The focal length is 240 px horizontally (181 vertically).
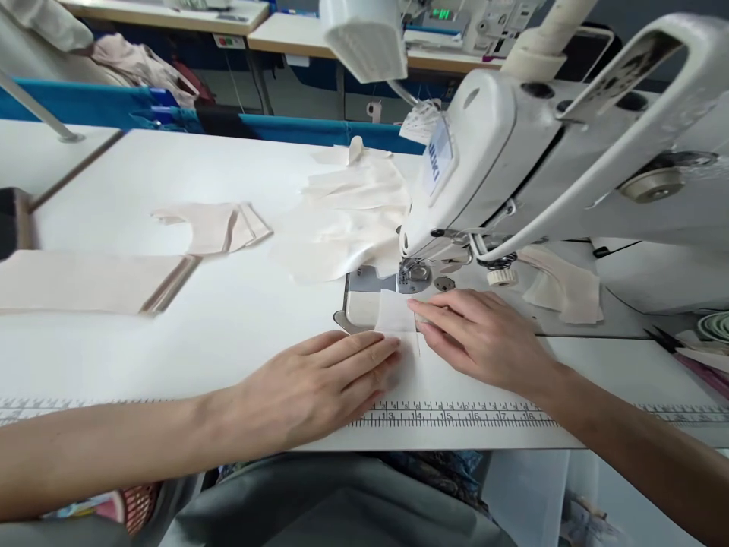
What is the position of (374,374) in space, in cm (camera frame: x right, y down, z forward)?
(0.8, 10.3, 18.4)

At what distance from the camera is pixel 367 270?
288 mm

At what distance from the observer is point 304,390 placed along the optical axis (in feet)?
0.510

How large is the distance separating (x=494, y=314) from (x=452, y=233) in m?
0.111

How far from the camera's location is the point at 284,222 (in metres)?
0.317

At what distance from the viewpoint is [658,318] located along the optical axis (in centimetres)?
27.9

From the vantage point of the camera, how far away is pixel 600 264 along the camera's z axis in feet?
1.054

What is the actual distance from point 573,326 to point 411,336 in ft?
0.628

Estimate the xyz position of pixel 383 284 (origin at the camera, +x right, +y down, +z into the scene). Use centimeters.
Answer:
(2.2, 1.7, 28.0)

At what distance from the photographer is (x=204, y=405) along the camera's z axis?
15.8 cm

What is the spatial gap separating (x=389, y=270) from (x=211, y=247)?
0.680 ft

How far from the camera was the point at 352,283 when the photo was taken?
0.912 feet

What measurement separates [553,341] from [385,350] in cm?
20.1

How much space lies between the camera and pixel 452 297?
0.698ft

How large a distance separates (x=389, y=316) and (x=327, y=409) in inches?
5.08

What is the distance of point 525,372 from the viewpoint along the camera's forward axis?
184 millimetres

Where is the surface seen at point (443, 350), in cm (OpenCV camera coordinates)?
(7.1, 9.1, 21.3)
